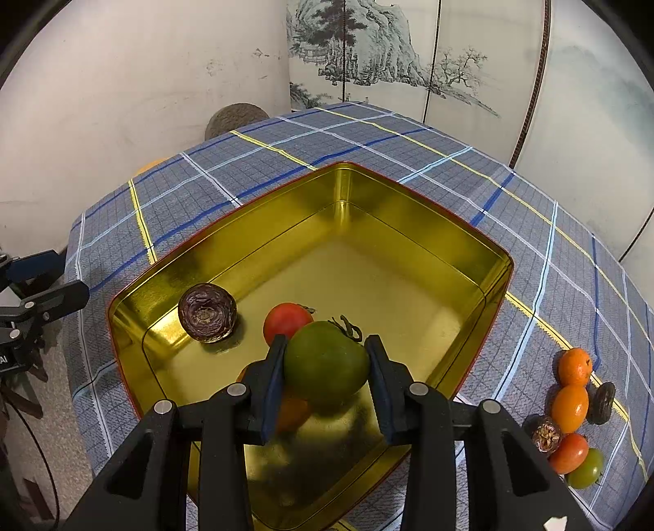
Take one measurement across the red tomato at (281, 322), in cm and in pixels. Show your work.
Real size ≈ 3.0 cm
Edge pixels: (264, 337), (303, 306)
Size in pixels = sqrt((303 - 264)^2 + (337 - 306)^2) = 50 px
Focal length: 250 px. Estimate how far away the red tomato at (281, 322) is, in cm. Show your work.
Distance from the camera = focal length * real size / size in pixels = 250 * 3.0 / 50 = 15.0 cm
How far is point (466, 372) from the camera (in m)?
0.098
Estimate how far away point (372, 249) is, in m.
0.212
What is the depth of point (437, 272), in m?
0.196
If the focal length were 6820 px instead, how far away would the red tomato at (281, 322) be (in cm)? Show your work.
Distance from the camera = focal length * real size / size in pixels = 6820 * 3.0 / 50 = 409.2 cm
